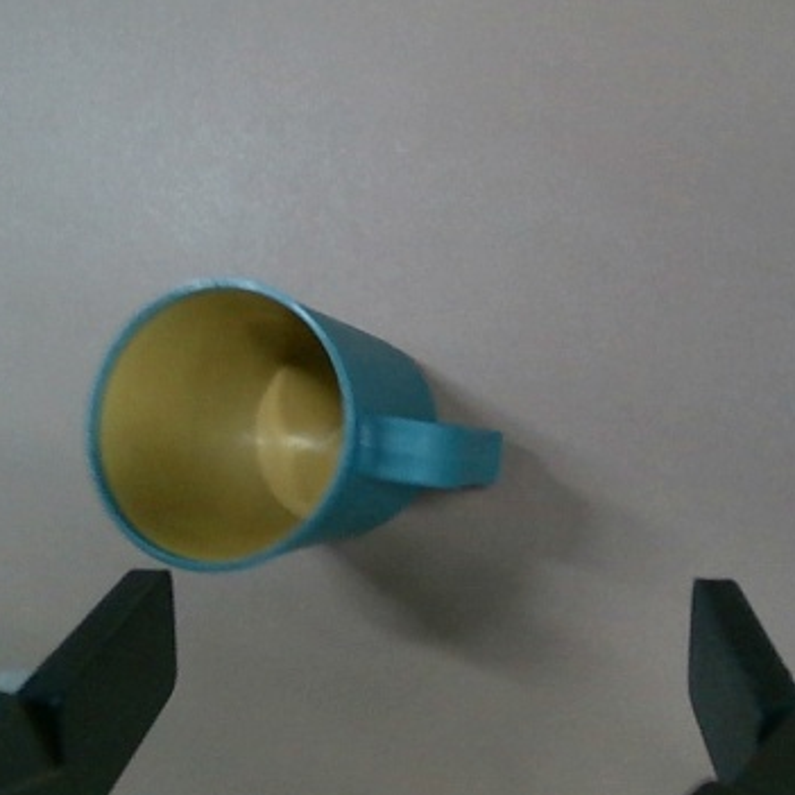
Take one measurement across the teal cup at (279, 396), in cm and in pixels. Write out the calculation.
Real span ~ 7.5 cm
Edges: (245, 281), (321, 540)
Apparent span = sqrt((321 - 245)**2 + (540 - 281)**2) = 270 px
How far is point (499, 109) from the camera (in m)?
0.346
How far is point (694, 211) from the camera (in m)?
0.321
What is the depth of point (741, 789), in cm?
9.1
